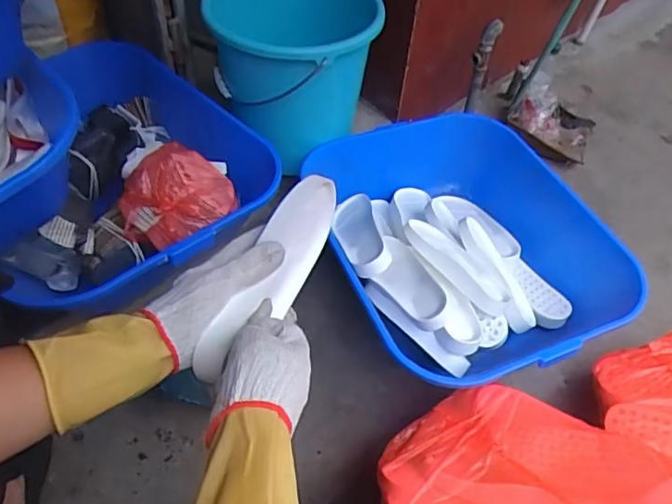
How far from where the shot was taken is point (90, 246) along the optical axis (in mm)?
929

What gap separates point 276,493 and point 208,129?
890mm

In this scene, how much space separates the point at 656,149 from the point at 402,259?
3.190ft

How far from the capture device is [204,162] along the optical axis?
3.306 feet

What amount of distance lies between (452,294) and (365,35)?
507mm

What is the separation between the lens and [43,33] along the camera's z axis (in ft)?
3.635

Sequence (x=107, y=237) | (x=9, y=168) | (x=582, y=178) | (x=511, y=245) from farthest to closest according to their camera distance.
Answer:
(x=582, y=178) > (x=511, y=245) > (x=107, y=237) > (x=9, y=168)

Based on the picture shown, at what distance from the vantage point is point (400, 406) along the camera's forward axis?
95.0 centimetres

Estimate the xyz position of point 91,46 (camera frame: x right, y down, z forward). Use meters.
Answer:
(-0.565, -0.476, 1.281)

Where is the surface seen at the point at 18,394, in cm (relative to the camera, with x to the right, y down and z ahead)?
(-23.9, 10.7, 41.6)

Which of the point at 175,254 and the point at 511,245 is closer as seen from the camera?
the point at 175,254

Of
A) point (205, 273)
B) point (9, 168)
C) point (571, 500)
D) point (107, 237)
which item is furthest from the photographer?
point (107, 237)

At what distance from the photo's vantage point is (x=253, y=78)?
42.65 inches

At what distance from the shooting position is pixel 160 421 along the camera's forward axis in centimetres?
93.9

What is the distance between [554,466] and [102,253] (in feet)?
2.578

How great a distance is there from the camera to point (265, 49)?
38.56 inches

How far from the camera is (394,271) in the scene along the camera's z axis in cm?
100.5

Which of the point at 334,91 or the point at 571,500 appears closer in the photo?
the point at 571,500

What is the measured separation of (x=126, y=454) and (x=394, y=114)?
38.47 inches

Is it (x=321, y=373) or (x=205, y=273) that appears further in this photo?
(x=321, y=373)

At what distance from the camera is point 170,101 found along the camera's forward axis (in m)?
1.150

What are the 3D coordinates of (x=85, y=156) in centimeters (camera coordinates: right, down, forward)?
(-49.0, -18.7, 108.1)

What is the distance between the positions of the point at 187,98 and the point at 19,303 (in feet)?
1.714
